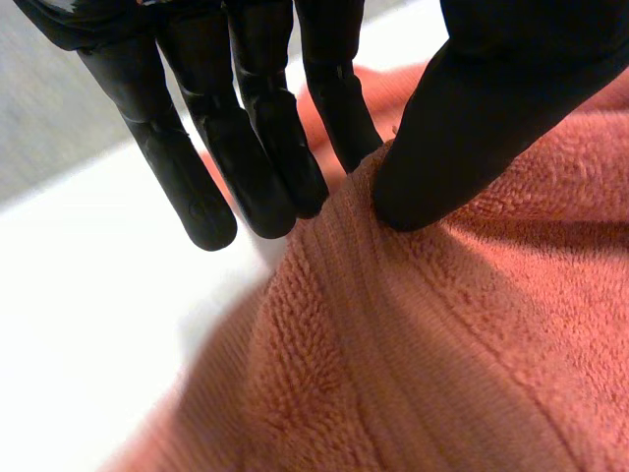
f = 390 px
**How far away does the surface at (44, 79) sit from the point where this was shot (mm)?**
About 535 mm from the camera.

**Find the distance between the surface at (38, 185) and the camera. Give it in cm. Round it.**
About 57 cm.

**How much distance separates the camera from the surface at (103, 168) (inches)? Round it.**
Close to 20 in.

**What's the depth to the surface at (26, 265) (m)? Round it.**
0.32 m, roughly.

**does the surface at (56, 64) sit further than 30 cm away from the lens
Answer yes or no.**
yes

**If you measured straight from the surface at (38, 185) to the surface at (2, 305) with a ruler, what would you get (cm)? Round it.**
My estimate is 37 cm.

